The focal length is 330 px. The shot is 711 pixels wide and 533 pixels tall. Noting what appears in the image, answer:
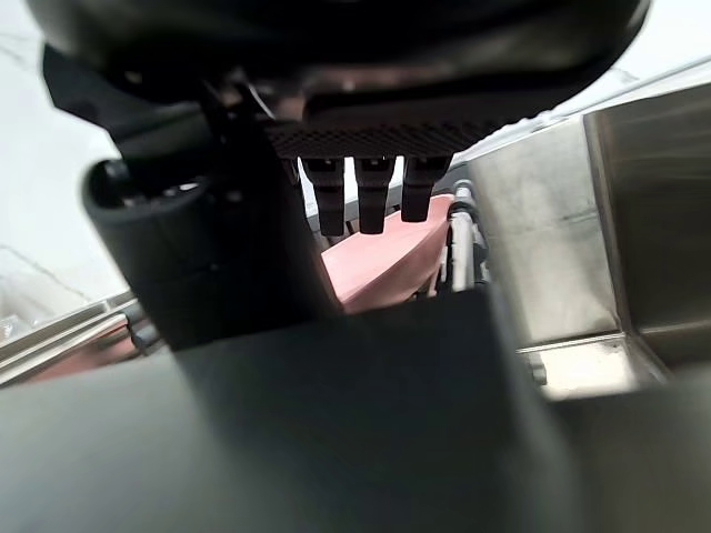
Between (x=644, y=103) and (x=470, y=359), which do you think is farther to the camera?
(x=644, y=103)

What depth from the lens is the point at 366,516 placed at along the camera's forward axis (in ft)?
0.103

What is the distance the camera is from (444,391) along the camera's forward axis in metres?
0.040

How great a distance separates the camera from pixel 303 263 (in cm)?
6.5

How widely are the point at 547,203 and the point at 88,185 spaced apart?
10.60 inches

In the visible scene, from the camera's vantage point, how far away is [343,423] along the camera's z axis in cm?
4.0

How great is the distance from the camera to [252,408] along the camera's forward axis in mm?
44

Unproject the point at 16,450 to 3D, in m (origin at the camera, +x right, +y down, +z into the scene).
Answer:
(-0.047, 0.025, 0.044)

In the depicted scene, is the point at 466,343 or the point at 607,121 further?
the point at 607,121

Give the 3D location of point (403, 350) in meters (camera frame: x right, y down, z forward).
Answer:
(0.006, 0.011, 0.046)

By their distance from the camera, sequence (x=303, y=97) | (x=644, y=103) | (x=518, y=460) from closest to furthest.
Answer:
(x=518, y=460) < (x=303, y=97) < (x=644, y=103)

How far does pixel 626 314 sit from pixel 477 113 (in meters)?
0.310

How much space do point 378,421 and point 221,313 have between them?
0.035m

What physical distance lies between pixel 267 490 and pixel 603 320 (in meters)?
0.336

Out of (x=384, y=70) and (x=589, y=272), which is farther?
(x=589, y=272)

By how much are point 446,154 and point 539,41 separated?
0.107ft

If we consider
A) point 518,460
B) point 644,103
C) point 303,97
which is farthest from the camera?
point 644,103

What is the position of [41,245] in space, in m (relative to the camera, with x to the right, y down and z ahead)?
(-0.693, -0.053, 0.718)

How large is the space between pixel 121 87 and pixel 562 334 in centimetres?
35.2

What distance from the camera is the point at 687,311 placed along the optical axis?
0.279 meters

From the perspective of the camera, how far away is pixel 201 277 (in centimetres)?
5.6

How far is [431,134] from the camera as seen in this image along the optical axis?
6.5 centimetres

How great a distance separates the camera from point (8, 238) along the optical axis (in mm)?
743
